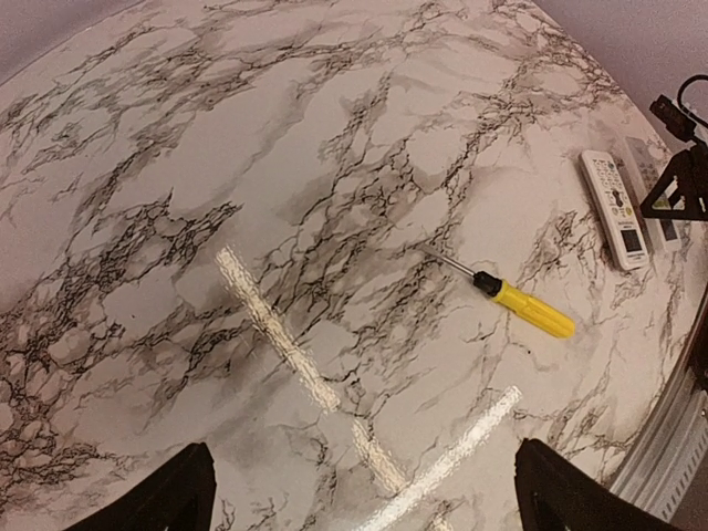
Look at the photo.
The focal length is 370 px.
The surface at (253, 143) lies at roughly 11.0 inches from the camera.
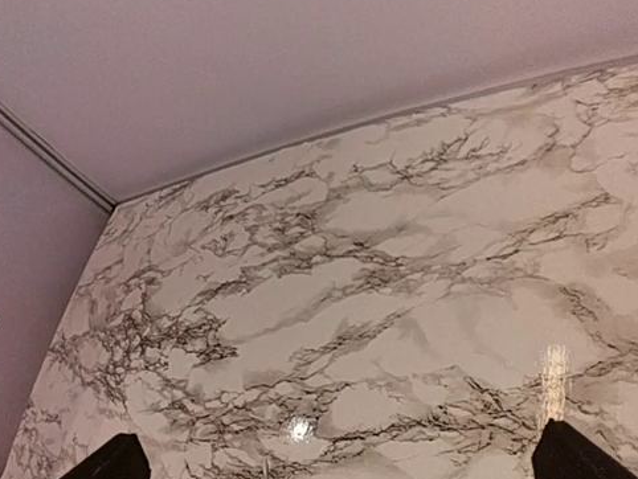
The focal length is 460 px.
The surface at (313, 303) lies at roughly 18.4 inches from the camera.
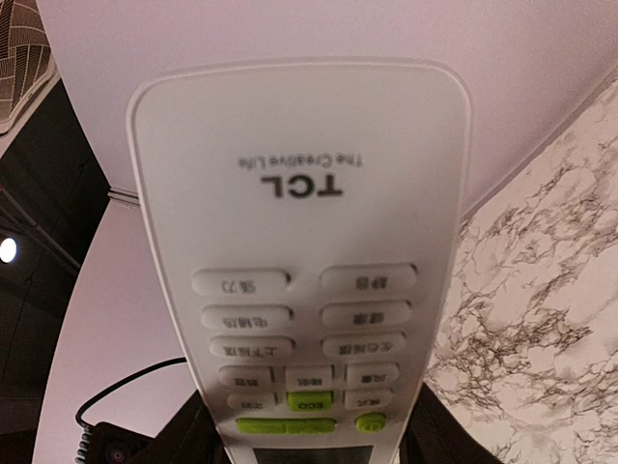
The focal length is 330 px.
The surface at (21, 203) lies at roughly 95.9 inches from the camera.
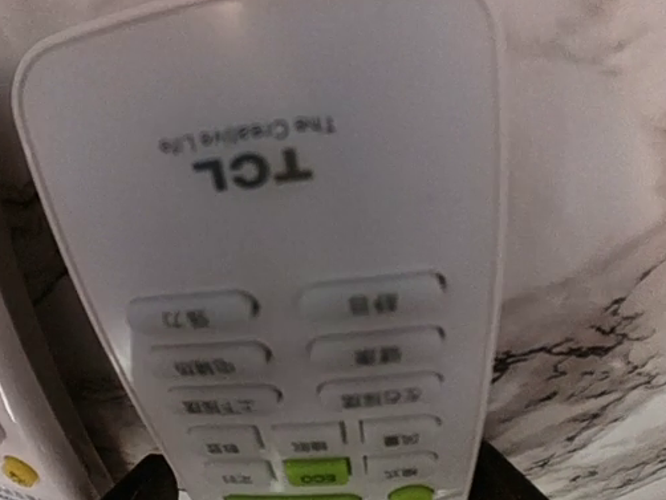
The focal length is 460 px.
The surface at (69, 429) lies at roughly 2.8 inches from the camera.
